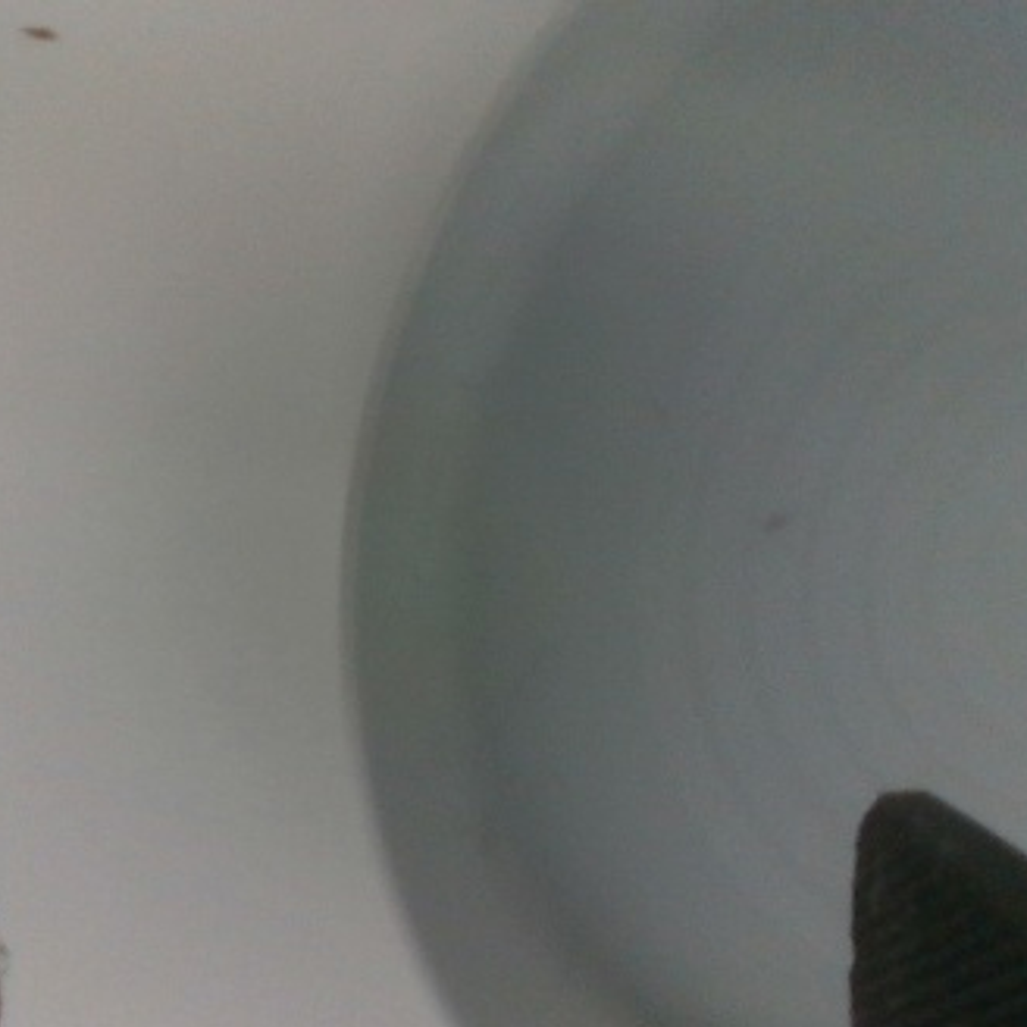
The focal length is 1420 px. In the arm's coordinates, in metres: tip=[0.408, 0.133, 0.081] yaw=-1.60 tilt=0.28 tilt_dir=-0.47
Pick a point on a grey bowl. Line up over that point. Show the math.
Grey bowl: pixel (887, 471)
Going straight down, the gripper lands at: (363, 761)
Gap right in the image: about 0.065 m
Gap up in the image: about 0.034 m
Image right, in the arm's axes = (cos(yaw), sin(yaw)) = (cos(-1.60), sin(-1.60)) = (-0.029, -1.000)
Image up, in the arm's axes = (-sin(yaw), cos(yaw)) = (1.000, -0.029)
Move = gap right * image right + gap up * image up = 0.065 * (-0.029, -1.000) + 0.034 * (1.000, -0.029) = (0.032, -0.066) m
New position = tip + move = (0.408, 0.133) + (0.032, -0.066) = (0.440, 0.067) m
Length of the move = sqrt(0.032^2 + (-0.066)^2) = 0.073 m
Lined up before the move (within 0.02 m)? 0.073 >= 0.02, so no
